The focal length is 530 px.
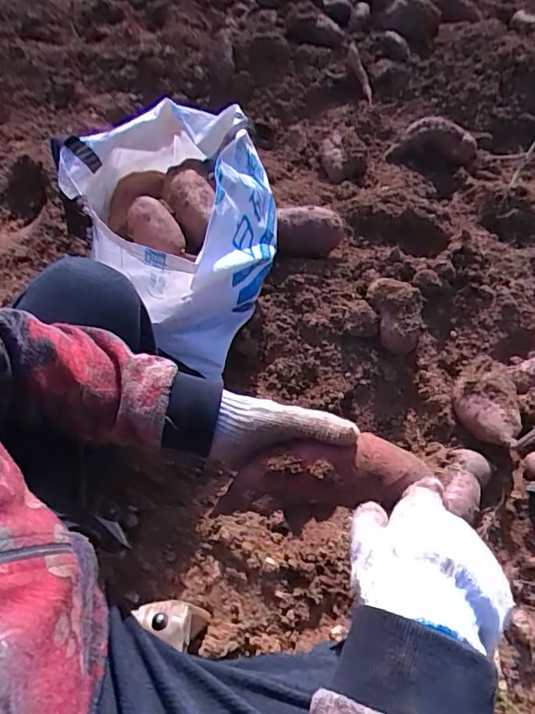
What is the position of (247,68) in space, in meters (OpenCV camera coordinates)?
(-0.047, -0.688, 1.262)

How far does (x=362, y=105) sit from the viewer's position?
1.210m

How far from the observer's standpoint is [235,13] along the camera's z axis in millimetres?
1442

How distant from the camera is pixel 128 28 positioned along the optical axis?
1.467 meters

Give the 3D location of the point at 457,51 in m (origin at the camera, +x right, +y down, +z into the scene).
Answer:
(0.414, -0.664, 1.149)

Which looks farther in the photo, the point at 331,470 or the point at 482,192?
the point at 482,192

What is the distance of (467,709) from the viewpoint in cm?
25.3

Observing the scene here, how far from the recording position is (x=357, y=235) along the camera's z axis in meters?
1.062

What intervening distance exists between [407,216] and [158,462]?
65.3 centimetres

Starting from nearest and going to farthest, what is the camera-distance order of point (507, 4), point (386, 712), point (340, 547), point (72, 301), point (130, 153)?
point (386, 712) → point (72, 301) → point (340, 547) → point (130, 153) → point (507, 4)

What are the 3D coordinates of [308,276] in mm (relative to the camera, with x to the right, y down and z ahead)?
(75, -148, 973)

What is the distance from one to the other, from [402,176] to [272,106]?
38.9 cm

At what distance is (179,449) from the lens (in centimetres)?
47.2

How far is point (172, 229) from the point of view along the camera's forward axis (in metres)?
0.843

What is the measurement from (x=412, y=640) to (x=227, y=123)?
821 millimetres

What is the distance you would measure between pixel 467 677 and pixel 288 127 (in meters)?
1.211

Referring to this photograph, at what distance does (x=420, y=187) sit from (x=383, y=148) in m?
0.130

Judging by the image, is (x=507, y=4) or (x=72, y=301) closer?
(x=72, y=301)

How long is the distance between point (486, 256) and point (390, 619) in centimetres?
87.2

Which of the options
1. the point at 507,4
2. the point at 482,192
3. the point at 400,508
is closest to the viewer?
the point at 400,508

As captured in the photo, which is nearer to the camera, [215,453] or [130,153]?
[215,453]

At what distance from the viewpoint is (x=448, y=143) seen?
43.76 inches

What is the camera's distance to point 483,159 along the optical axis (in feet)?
3.739
